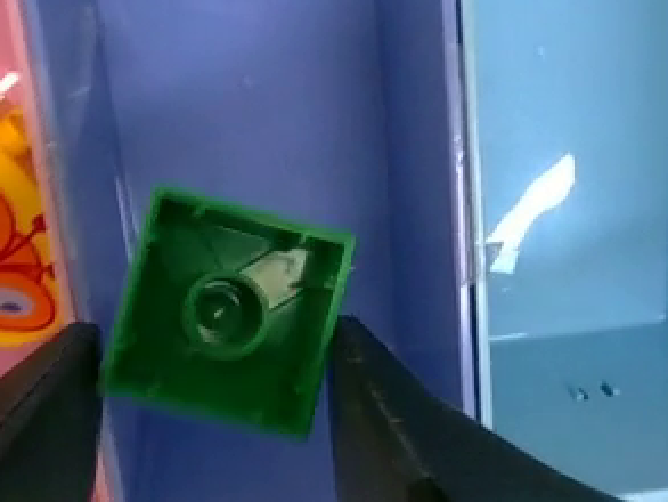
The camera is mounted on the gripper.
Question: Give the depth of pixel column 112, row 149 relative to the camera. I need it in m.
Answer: Somewhere near 0.212 metres.

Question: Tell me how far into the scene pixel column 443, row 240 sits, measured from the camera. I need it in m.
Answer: I'd say 0.180 metres.

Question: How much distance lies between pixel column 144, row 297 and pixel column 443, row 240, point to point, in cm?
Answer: About 6.4 centimetres apart.

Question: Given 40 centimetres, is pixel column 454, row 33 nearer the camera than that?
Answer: yes

